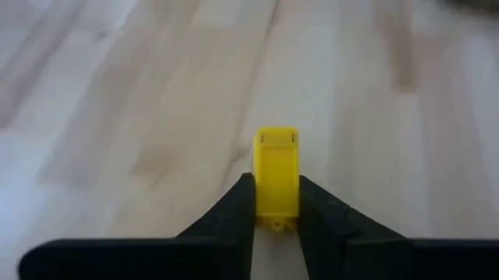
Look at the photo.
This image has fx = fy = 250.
the yellow tape roll broader than 0.027 m
Yes or no?

No.

What is the length of the yellow tape roll at its widest or tallest, whichever is longer? Round it.

0.04 m.

Compute the depth of the yellow tape roll in camera coordinates. Round it.

0.10 m.

